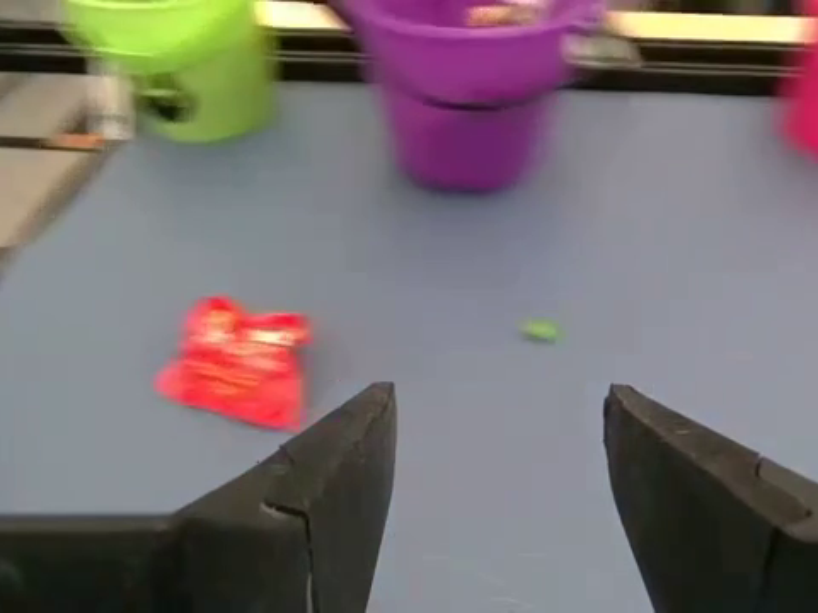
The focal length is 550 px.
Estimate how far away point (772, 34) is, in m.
0.56
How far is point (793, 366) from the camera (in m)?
0.32
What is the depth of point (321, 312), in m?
0.34
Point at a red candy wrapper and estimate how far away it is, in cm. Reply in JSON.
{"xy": [232, 375], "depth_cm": 29.1}
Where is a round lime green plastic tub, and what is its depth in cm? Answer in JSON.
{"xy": [186, 45], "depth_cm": 38.7}
